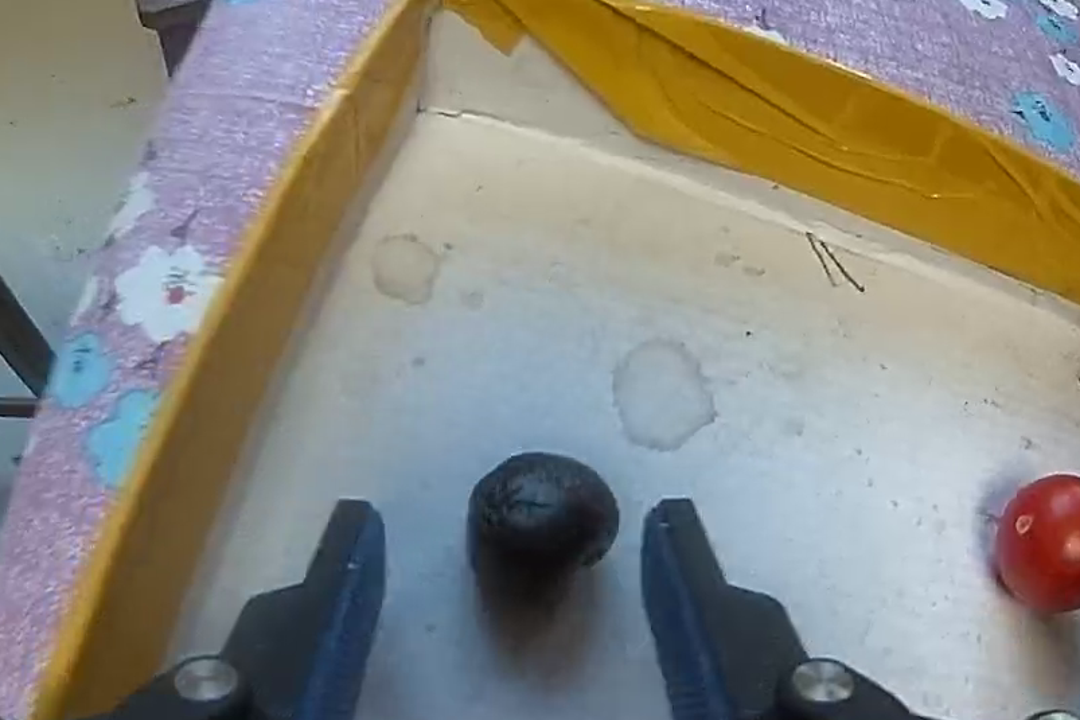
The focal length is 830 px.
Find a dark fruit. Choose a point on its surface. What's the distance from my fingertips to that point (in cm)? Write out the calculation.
Where the fingertips would meet: pixel (506, 523), depth ≈ 13.1 cm
Dark fruit: pixel (540, 513), depth ≈ 12.6 cm
Ahead = object depth - fingertip depth = 12.6 - 13.1 = -0.5 cm
Right of the fingertips ≈ 0.5 cm
Down from the fingertips ≈ -0.3 cm
Distance = √(ahead² + right² + down²) = √((-0.5)² + 0.5² + (-0.3)²) = 0.8 cm
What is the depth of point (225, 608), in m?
0.127
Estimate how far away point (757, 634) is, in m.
0.085
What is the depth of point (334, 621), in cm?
8.6
